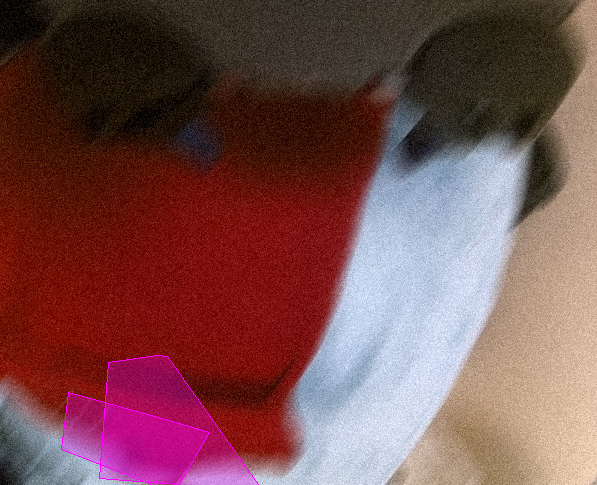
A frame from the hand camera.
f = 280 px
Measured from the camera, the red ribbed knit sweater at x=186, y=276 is 233 millimetres away.
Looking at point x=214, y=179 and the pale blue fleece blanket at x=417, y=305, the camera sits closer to point x=214, y=179.
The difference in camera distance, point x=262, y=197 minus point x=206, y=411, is -45 millimetres.
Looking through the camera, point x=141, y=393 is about 250 millimetres away.
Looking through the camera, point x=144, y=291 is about 231 millimetres away.
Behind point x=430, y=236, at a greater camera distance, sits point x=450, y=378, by 100 millimetres.
